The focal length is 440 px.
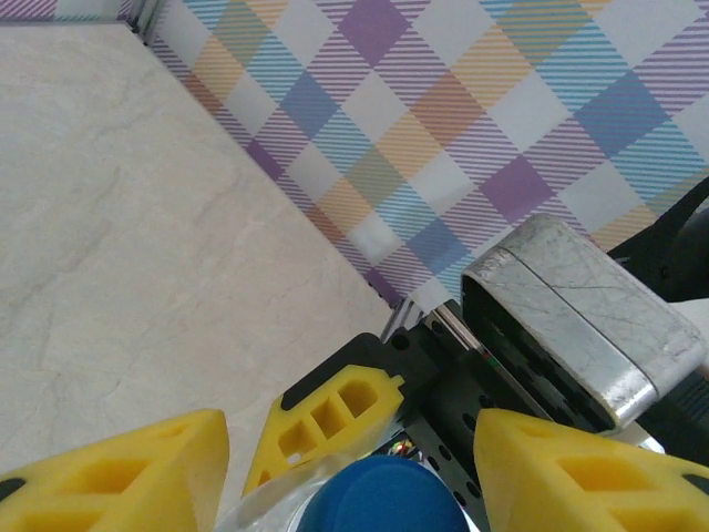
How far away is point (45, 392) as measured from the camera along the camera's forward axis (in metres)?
0.404

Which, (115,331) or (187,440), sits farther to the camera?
(115,331)

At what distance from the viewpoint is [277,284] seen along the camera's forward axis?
0.672 metres

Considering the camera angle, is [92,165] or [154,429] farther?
[92,165]

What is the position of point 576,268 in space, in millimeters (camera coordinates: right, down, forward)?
(46, 0, 86)

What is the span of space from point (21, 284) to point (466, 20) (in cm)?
66.1

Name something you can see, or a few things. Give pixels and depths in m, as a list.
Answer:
- blue cap [387,499]: 0.084 m

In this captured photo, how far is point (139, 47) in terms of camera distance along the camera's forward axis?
750 millimetres

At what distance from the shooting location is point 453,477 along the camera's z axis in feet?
0.544

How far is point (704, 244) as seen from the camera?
147 millimetres

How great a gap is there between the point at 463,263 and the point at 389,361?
704 millimetres

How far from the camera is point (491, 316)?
0.100m

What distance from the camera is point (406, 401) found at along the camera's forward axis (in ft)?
0.464

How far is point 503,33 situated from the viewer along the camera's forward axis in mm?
623

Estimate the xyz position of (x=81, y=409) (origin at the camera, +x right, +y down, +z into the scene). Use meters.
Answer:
(-0.257, 0.137, 0.415)

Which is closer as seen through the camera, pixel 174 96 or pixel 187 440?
pixel 187 440

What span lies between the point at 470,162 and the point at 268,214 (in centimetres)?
35.1

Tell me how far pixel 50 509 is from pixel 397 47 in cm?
74.3
